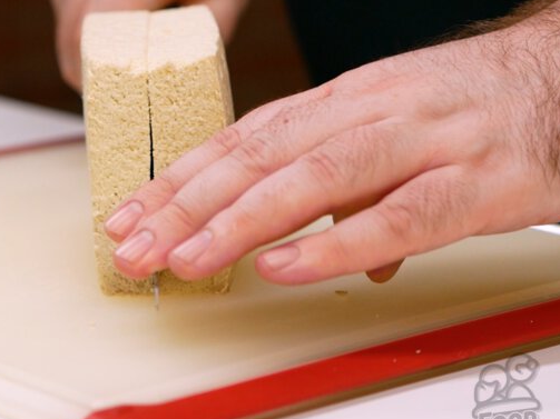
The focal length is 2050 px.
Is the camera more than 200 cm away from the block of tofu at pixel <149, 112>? nope
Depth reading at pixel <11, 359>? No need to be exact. Estimated at 61 cm.
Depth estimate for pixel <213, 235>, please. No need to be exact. The camera is 59 cm from pixel <213, 235>.
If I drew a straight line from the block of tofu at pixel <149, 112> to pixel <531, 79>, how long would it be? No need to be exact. Best guess: 12 cm.
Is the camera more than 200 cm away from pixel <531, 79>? nope
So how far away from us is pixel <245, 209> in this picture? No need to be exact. It's about 60 cm away.
